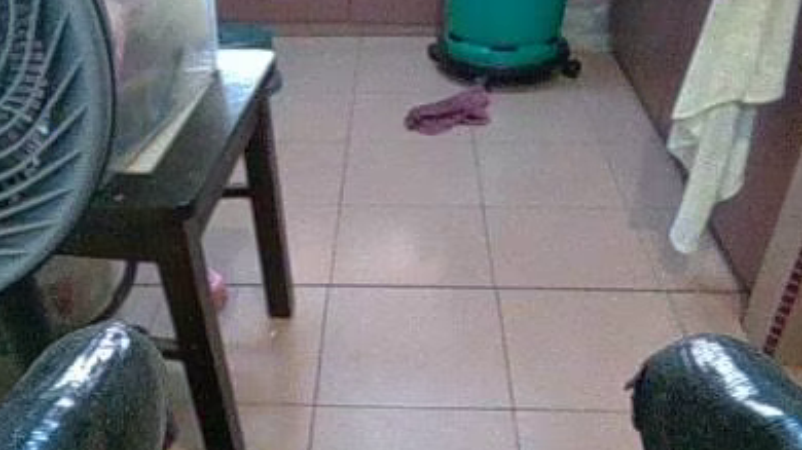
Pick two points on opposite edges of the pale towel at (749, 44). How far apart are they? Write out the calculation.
Actual size ~ 10.8 cm
Opposite edges: (704, 28), (787, 57)
Size in the image = sqrt((787 - 704)**2 + (57 - 28)**2) = 88 px
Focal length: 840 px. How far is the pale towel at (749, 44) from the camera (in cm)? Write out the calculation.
Distance = focal length * actual size / size in the image = 840 * 10.8 / 88 = 103.1 cm
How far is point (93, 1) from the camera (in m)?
0.381
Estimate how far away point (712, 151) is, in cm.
115.9
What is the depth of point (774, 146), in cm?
111.8
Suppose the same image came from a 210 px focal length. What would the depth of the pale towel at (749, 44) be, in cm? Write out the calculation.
Distance = focal length * actual size / size in the image = 210 * 10.8 / 88 = 25.8 cm
